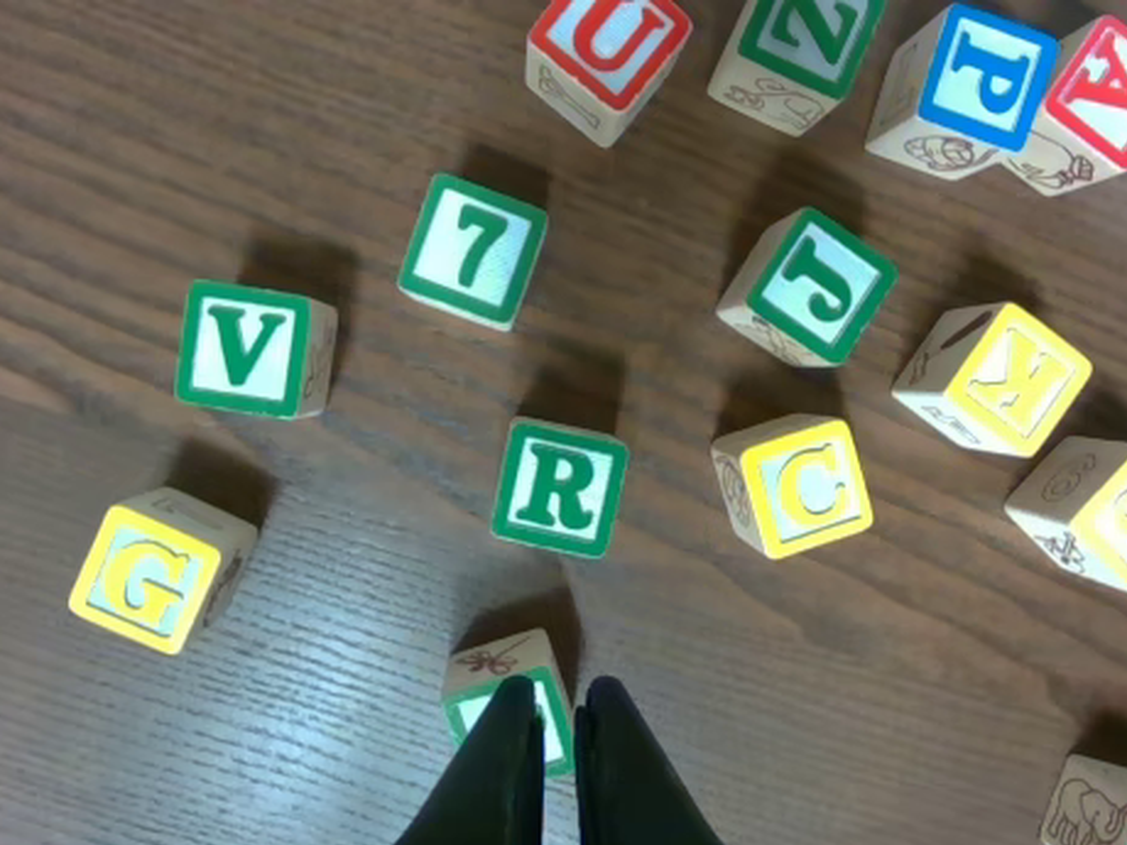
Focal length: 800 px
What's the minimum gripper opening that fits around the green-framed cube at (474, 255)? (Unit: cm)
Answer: 3.0 cm
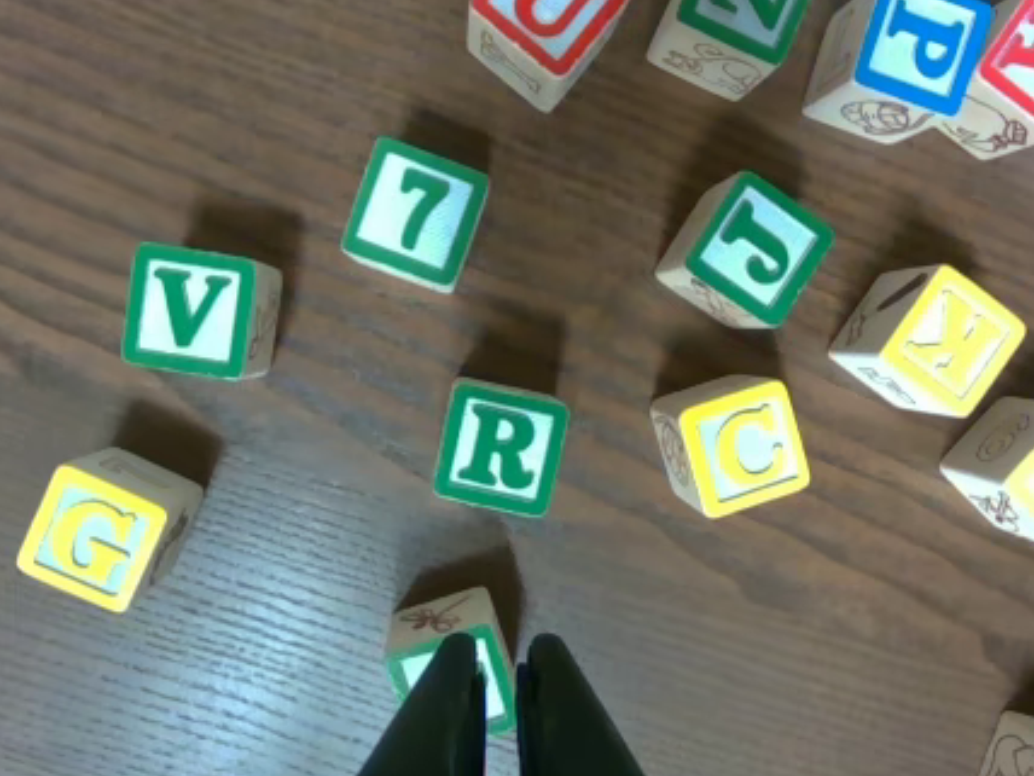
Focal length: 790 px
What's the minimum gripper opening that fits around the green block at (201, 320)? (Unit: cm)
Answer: 3.5 cm
